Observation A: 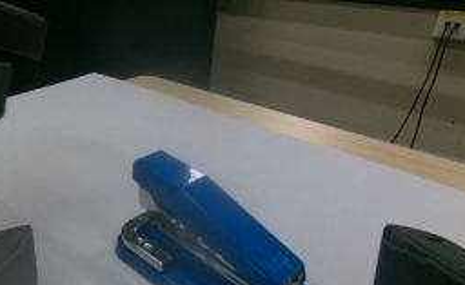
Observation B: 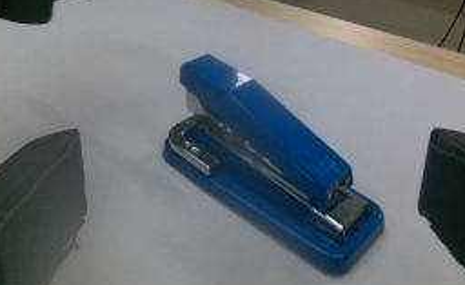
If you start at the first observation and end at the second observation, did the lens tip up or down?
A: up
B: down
B: down
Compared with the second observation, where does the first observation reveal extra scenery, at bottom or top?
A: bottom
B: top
B: top
